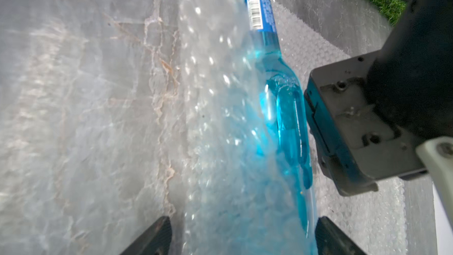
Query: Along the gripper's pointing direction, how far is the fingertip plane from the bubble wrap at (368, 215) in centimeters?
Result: It's 9.7cm.
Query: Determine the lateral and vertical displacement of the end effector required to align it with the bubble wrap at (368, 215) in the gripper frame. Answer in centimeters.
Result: It's 17.0cm to the right and 10.8cm down in the gripper's frame.
